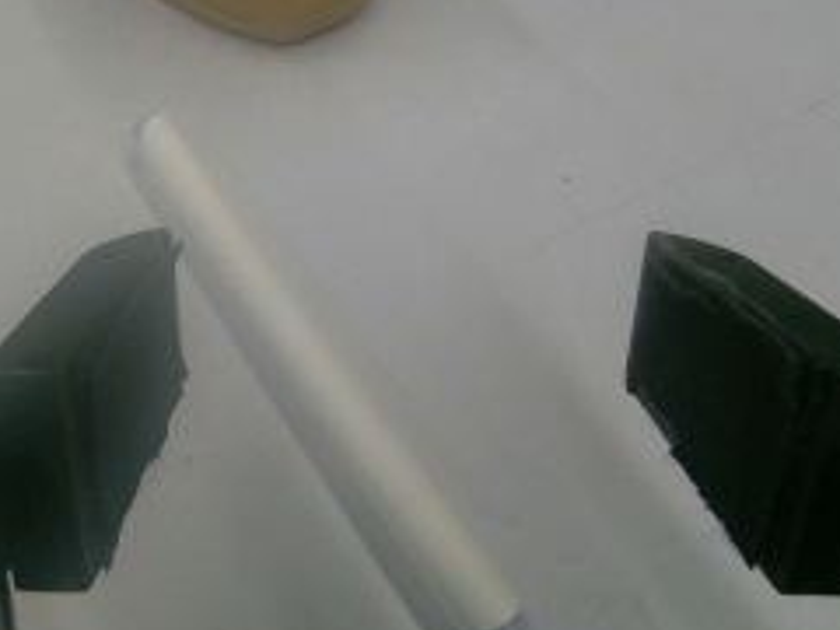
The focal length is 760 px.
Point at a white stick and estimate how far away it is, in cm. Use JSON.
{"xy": [411, 530], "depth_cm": 14.3}
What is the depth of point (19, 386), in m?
0.067
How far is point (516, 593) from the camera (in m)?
0.149
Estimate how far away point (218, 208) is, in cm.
18.6
